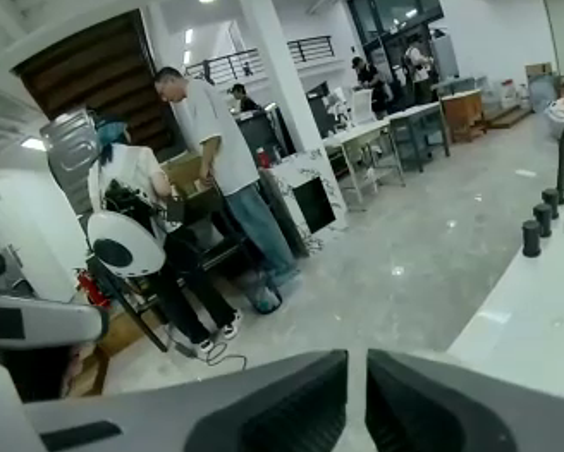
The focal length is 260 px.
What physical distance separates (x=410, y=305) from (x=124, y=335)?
243.8 centimetres

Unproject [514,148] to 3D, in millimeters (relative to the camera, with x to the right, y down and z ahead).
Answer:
(2771, -993, 2272)

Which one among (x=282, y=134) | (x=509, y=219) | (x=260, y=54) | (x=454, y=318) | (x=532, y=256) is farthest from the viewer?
(x=282, y=134)

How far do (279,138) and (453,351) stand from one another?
2731 mm

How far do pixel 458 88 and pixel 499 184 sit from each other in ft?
11.97

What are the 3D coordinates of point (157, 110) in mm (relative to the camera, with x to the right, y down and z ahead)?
(-1804, -1574, 3522)

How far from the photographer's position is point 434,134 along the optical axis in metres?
3.31

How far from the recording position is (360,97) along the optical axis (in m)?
2.98

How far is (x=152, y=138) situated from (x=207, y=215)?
8.392 ft

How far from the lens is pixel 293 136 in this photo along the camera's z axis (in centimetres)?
259.3

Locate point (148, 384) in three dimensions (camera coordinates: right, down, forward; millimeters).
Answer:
(-977, 1067, 1655)

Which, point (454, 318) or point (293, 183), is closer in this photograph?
point (454, 318)

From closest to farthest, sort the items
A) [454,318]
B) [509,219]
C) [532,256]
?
[532,256] < [454,318] < [509,219]

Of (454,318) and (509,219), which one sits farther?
(509,219)

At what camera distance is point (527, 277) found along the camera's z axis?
0.41 metres

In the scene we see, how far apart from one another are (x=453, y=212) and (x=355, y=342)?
1.35 metres

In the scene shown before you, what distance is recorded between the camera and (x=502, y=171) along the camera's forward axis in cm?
195.3

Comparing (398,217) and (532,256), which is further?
(398,217)

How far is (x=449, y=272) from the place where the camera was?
125.7cm

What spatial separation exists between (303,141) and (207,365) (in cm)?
204.6

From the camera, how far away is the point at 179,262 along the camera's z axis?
1.65m

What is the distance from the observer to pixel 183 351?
68.29 inches

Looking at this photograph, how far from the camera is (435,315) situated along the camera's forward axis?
106.5 cm
